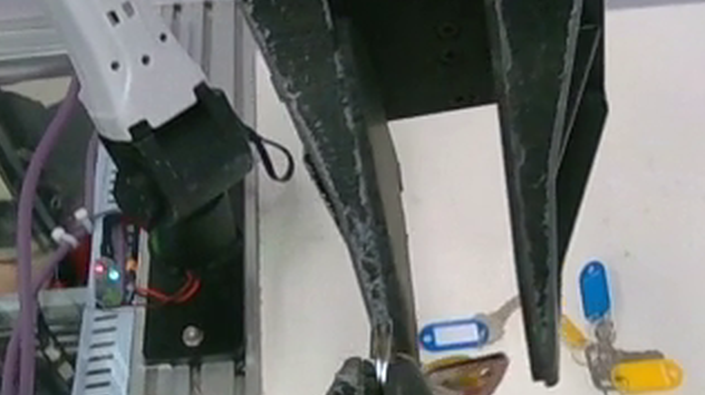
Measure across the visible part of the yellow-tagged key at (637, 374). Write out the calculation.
Actual size: about 4.6 cm
Edges: (612, 377), (681, 371)
Size in pixels = sqrt((681 - 612)^2 + (377 - 371)^2) = 69 px
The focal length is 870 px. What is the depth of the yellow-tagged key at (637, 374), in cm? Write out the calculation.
Depth = focal length * actual size / size in pixels = 870 * 4.6 / 69 = 58.0 cm
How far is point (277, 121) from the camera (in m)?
0.738
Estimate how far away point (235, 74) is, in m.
0.768
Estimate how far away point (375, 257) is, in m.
0.167
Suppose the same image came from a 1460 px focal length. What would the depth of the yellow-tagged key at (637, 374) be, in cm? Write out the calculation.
Depth = focal length * actual size / size in pixels = 1460 * 4.6 / 69 = 97.3 cm
